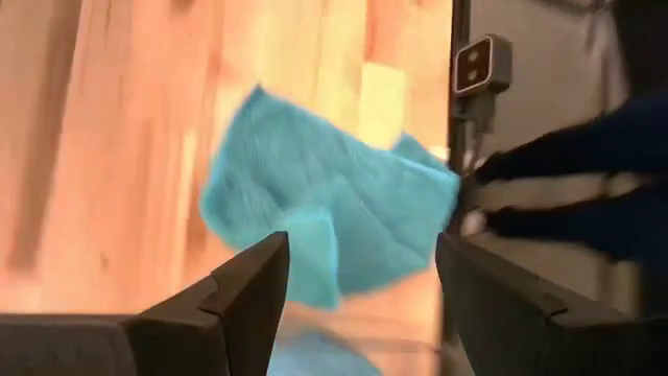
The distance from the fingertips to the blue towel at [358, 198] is eighteen centimetres.
